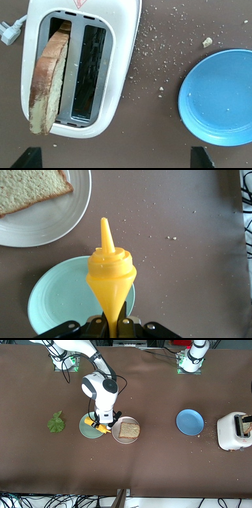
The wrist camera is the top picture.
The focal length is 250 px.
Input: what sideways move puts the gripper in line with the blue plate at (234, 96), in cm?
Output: 20.1 cm right
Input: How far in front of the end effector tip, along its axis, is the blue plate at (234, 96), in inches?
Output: roughly 12.3 in
